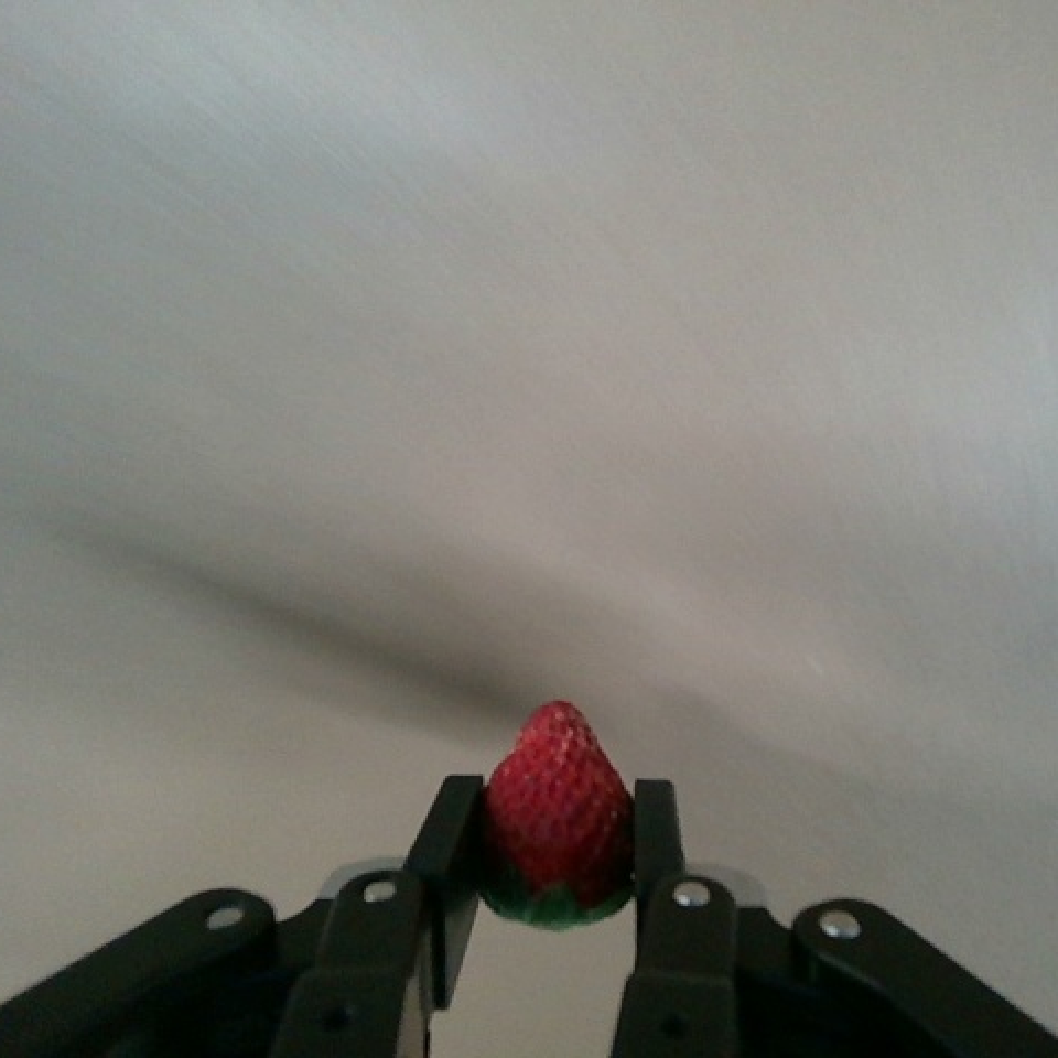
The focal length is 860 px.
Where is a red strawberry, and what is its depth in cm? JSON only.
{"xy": [558, 799], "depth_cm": 14.7}
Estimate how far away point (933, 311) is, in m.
0.176
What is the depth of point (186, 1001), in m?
0.098
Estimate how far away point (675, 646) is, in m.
0.197
